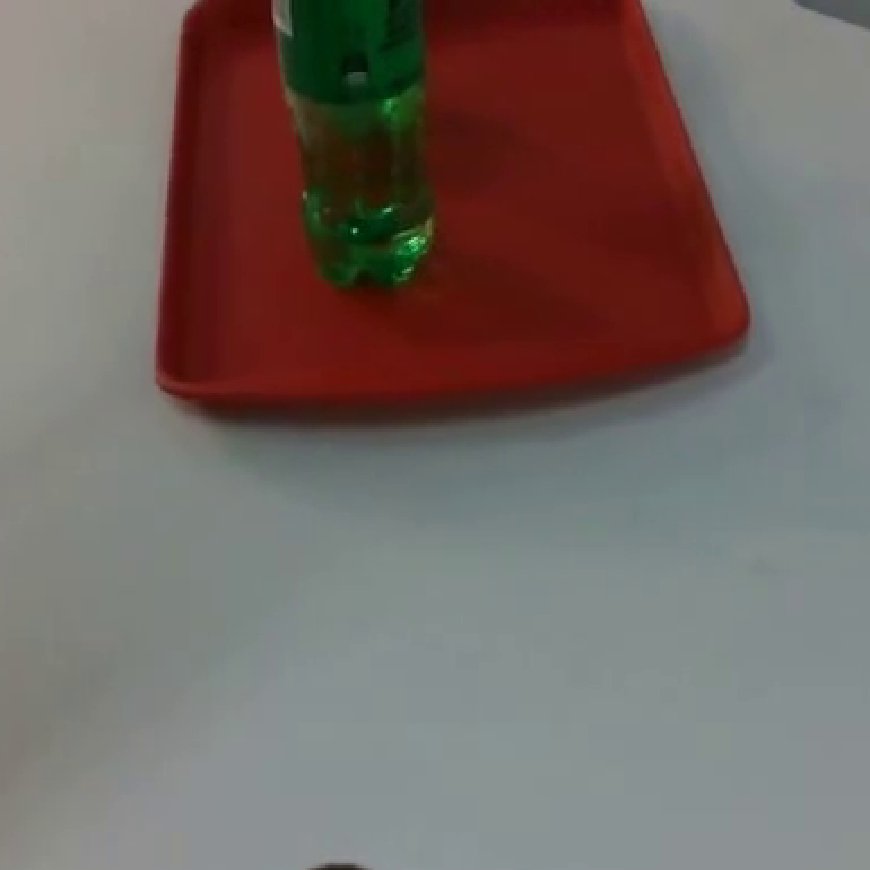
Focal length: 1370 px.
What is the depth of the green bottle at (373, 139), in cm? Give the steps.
Actual span: about 5.2 cm
Edges: (299, 144), (421, 137)
Span in pixels = sqrt((421 - 299)^2 + (144 - 137)^2) = 122 px
Distance from the camera = focal length * actual span / span in pixels = 1370 * 5.2 / 122 = 58.4 cm
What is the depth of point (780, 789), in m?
0.45
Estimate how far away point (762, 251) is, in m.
0.64
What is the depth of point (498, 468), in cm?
55.6
